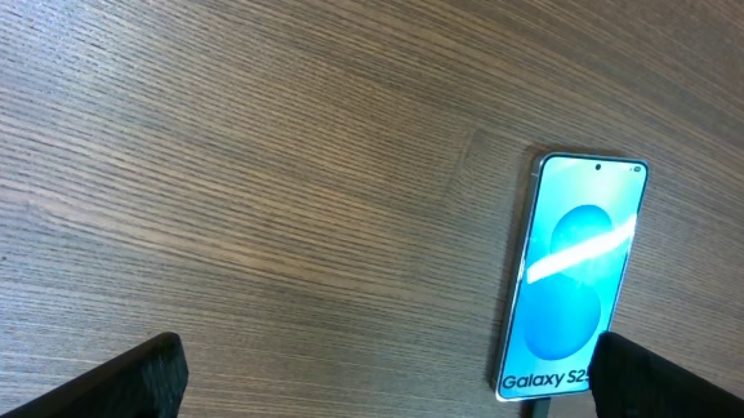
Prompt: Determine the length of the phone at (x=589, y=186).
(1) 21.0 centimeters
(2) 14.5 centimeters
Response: 2

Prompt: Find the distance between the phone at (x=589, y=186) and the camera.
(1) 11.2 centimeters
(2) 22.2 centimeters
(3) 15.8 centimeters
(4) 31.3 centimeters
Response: 2

